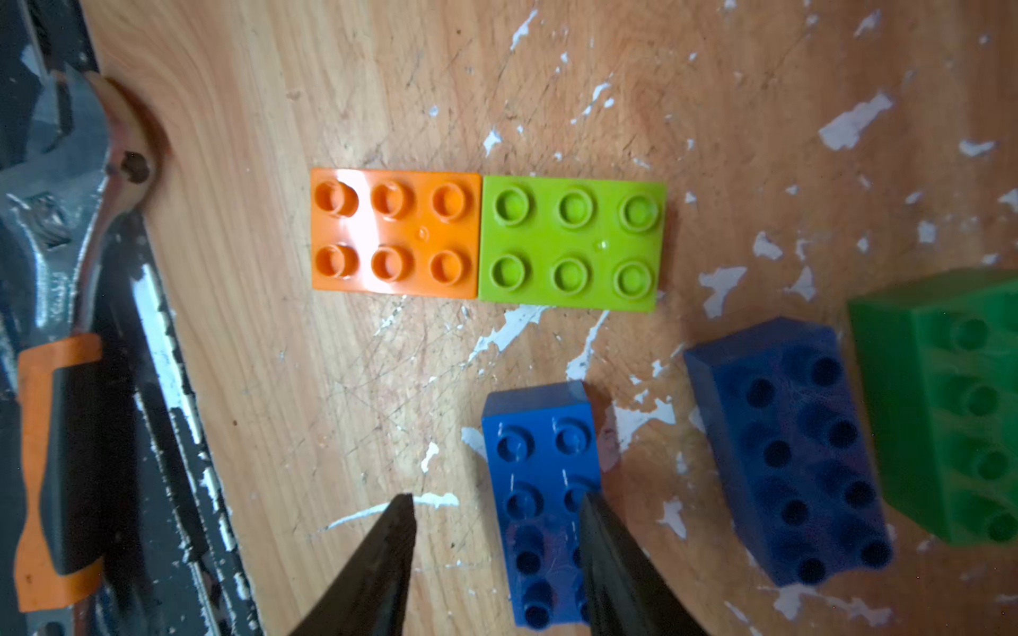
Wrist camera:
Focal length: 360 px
Should the blue lego brick @ (769, 374) be moved right or left so that it lands in the horizontal middle of the photo?

left

Compared to the blue lego brick @ (769, 374), is the orange brick @ (394, 223) down or up on screen?

up

The lime brick @ (570, 235) is the goal: which vertical direction on screen gets the blue lego brick @ (769, 374) there?

up

Left or right: which way does the blue lego brick @ (769, 374) travel to reach the orange brick @ (394, 223) in this shot?

left

To reach the orange brick @ (394, 223), which way would the lime brick @ (570, 235) need to slide across the image, right or left?

left

